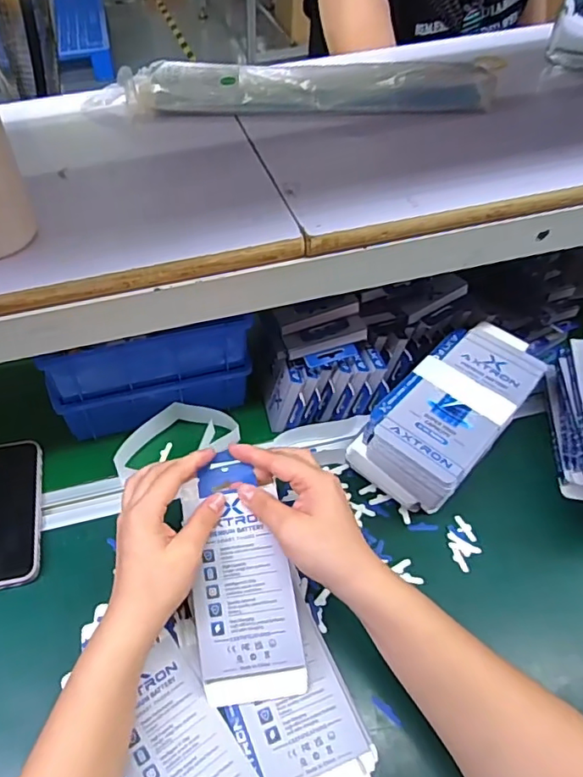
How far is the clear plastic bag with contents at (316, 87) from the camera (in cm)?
50.8
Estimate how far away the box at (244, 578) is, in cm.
42.8
